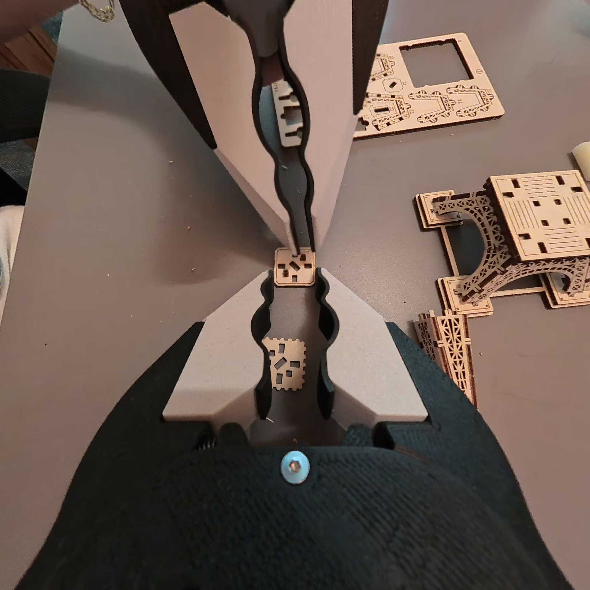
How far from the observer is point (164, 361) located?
0.253 feet

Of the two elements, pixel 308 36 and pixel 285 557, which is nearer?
pixel 285 557

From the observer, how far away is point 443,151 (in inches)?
6.98

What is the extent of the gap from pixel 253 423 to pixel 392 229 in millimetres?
144

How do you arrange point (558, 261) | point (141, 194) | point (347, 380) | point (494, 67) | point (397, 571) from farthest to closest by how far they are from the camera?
point (494, 67)
point (141, 194)
point (558, 261)
point (347, 380)
point (397, 571)

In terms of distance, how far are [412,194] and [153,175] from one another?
0.184 metres

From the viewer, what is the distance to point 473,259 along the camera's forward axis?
154 millimetres

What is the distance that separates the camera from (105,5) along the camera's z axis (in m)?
0.234

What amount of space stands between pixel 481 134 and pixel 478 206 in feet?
0.292

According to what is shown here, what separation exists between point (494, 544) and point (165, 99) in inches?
11.37

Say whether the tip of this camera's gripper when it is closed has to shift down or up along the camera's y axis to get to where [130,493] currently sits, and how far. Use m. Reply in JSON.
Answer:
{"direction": "down", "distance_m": 0.051}

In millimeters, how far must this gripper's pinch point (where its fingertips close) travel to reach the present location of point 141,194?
125

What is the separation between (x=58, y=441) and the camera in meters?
0.134

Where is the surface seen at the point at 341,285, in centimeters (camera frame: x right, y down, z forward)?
(2.2, -0.4, 11.5)

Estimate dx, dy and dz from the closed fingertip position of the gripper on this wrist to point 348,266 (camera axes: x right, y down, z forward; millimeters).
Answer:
(34, -4, 4)

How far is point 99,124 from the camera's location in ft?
0.639

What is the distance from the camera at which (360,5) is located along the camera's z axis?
86mm

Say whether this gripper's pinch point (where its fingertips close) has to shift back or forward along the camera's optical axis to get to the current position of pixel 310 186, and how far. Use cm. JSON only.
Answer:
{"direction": "back", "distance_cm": 3.6}

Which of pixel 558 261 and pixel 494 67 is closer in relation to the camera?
pixel 558 261

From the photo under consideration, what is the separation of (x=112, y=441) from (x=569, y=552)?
0.645 ft

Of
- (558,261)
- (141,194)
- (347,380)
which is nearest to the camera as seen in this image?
(347,380)

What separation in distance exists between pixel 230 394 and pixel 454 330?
11.4 centimetres

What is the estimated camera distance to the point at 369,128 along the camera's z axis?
0.595 ft

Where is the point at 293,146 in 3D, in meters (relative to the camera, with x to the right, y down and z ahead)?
(-0.001, -0.108, 0.180)

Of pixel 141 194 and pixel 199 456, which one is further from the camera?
pixel 141 194

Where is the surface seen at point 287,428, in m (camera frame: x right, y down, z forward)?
(-0.004, 0.071, 0.132)

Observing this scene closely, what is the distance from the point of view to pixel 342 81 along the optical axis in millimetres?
97
